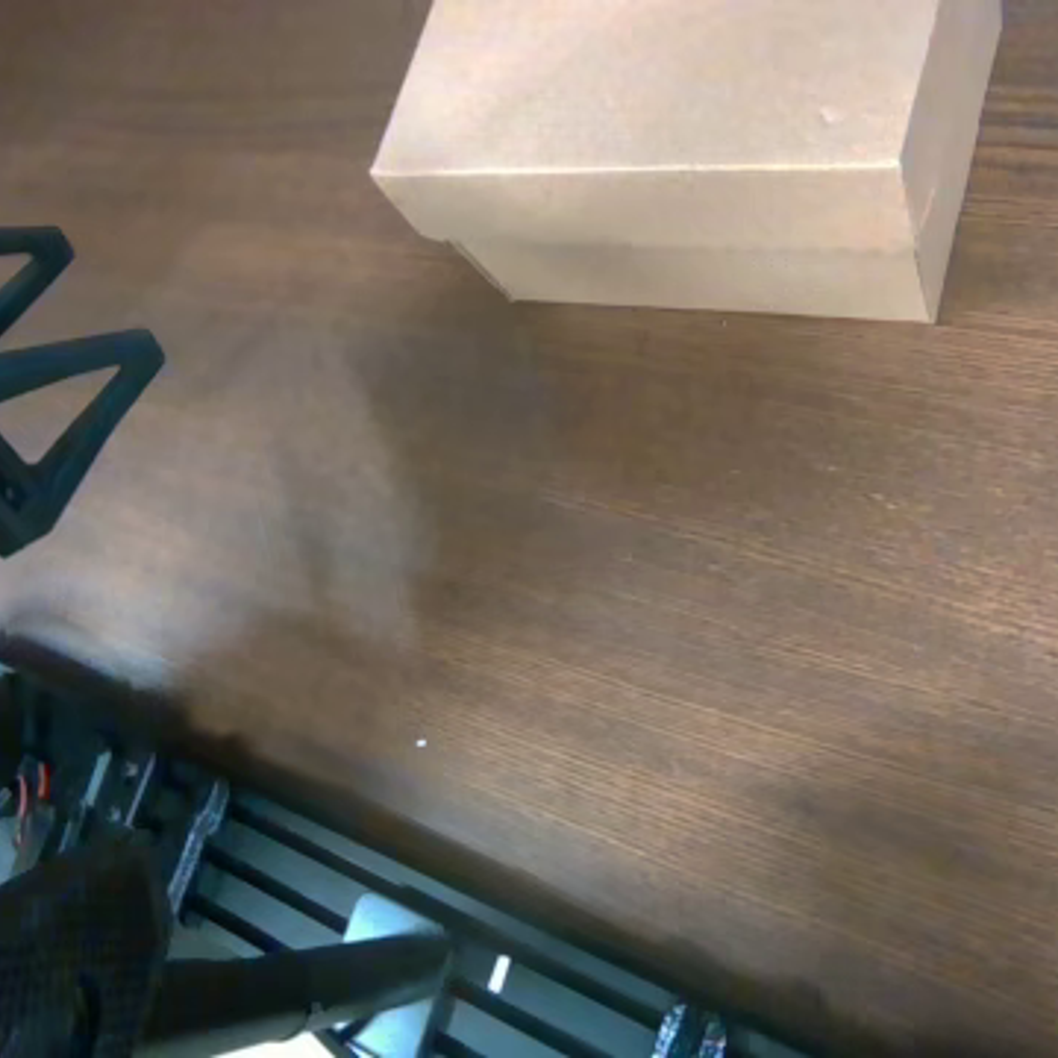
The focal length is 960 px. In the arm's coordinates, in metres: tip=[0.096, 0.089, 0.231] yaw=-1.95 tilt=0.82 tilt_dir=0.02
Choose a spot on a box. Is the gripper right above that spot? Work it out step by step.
Box: at (662, 151)
Going straight down, the gripper lands at: (917, 847)
Offset right in the picture: about -0.048 m
Offset up in the picture: about 0.209 m
Picture right, in the arm's axes = (cos(yaw), sin(yaw)) = (cos(-1.95), sin(-1.95)) = (-0.370, -0.929)
Picture up, in the arm's axes = (-sin(yaw), cos(yaw)) = (0.929, -0.370)
Move = offset right * picture right + offset up * picture up = -0.048 * (-0.370, -0.929) + 0.209 * (0.929, -0.370) = (0.212, -0.033) m
New position = tip + move = (0.096, 0.089) + (0.212, -0.033) = (0.308, 0.056) m
Distance to move = sqrt(0.212^2 + (-0.033)^2) = 0.215 m
Lined up (within 0.02 m)? 0.215 >= 0.02, so no
